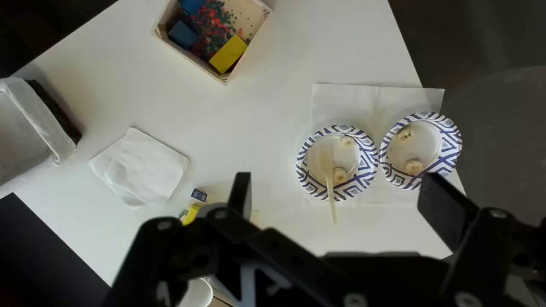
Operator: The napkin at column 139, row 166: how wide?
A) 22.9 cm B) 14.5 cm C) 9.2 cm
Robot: B
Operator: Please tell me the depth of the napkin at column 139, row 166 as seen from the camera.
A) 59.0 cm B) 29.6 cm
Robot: A
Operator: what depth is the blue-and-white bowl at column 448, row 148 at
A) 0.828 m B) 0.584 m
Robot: B
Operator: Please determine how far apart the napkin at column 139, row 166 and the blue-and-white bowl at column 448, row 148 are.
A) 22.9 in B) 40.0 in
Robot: A
